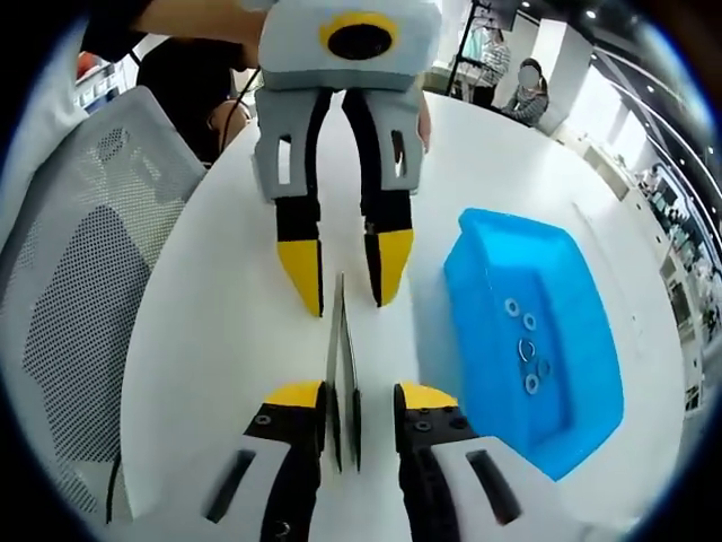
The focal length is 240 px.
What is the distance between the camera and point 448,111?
42.6 centimetres

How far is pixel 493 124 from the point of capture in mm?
441

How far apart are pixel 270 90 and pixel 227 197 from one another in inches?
5.66

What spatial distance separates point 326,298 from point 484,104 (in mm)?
2500

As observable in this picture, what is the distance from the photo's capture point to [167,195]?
0.188m

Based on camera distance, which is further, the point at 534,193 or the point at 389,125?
the point at 534,193

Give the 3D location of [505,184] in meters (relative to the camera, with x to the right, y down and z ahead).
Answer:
(0.198, -0.127, 0.268)

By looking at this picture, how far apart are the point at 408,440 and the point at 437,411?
20 mm

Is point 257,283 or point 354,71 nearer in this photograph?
point 354,71

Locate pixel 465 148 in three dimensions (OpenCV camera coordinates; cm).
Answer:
(16.2, -20.1, 31.0)

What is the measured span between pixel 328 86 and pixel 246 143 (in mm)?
238

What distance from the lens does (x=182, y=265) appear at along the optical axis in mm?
154

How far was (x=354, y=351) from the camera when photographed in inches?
5.40

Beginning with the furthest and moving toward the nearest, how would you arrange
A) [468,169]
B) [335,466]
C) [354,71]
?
[468,169], [335,466], [354,71]

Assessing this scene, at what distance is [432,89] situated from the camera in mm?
1997

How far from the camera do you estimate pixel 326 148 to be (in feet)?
0.848

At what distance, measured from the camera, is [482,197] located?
0.239 metres

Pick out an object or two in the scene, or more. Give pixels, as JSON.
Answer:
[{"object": "mesh chair", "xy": [79, 259]}]
